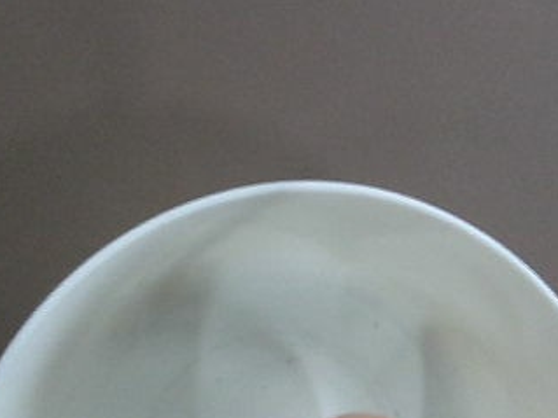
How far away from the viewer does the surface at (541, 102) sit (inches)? It's roughly 7.8in from the lens.
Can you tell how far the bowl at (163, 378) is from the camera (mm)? The depth is 176mm.
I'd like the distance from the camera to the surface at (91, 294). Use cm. 16.2cm from the camera.
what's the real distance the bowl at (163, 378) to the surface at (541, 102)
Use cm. It comes to 11.1cm.
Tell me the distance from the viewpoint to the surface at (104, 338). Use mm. About 168mm from the camera.
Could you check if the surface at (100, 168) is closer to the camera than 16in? yes
